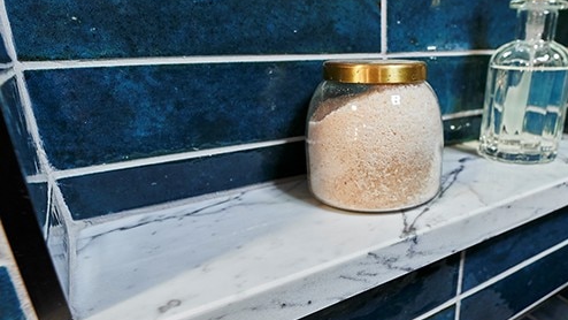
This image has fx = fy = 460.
Prompt: Estimate the real-world distance between the gold metal jar lid at (375,71) and the glass jar at (374,136).
Response: 3.9 centimeters

Prompt: At what distance from the camera does the glass jar at (374,136) appear?
Response: 28.3 centimeters

Prompt: Give me the depth of the gold metal jar lid at (375,71).
Response: 28.1 centimeters

Prompt: How far does the surface at (148,131) lie from the point of view of this shot?
Response: 30.9 centimeters

